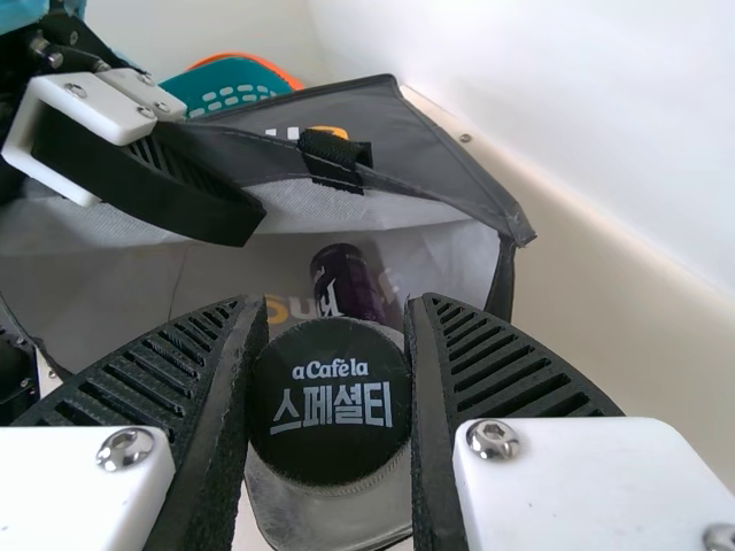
Operator: Answer this for the image: the spot at (713,403) closer to the camera than the spot at (689,255)?
Robot: Yes
Operator: farther from camera: the spot at (593,362) than the spot at (99,83)?
Robot: Yes
Operator: How much distance separates the camera from the spot at (256,181)? Reply in plain English.
Robot: About 22.0 centimetres.
Operator: Work out how far the spot at (175,108) is from the camera's viewpoint. Reply in plain English.
Robot: 22.2 centimetres or so.
Operator: Can you tell if the spot at (430,441) is more than 20 centimetres away from the camera?
Robot: No
Operator: Distance of the spot at (713,403) relative to the spot at (689,255)? Reply in plain English.
Robot: They're about 13.0 centimetres apart.
Operator: Not the pixel distance, the real one: how far is the spot at (256,181) from the spot at (593,362)? Reply in plain English.
Robot: Just about 31.4 centimetres.
